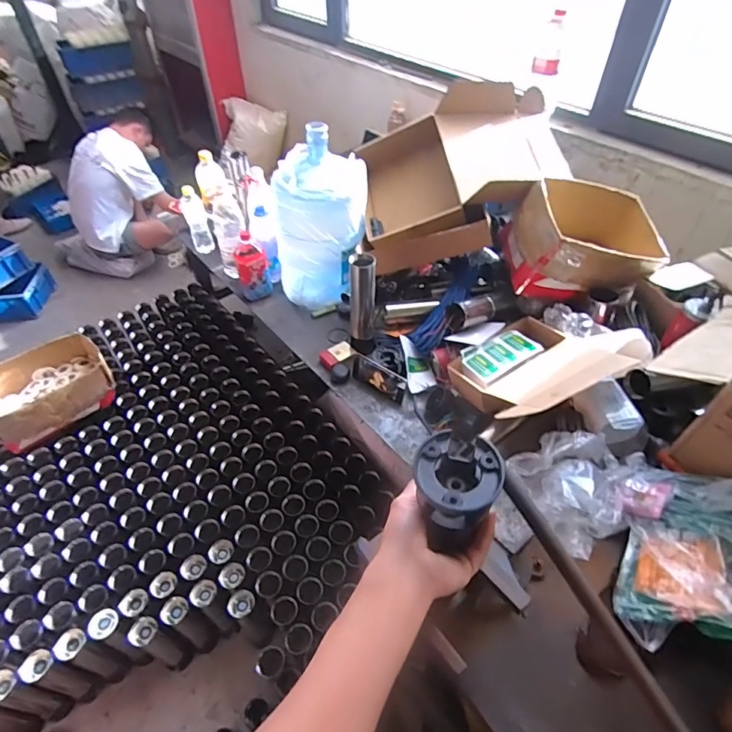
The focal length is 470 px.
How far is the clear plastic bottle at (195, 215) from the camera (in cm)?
161.2
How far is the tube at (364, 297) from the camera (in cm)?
123.2
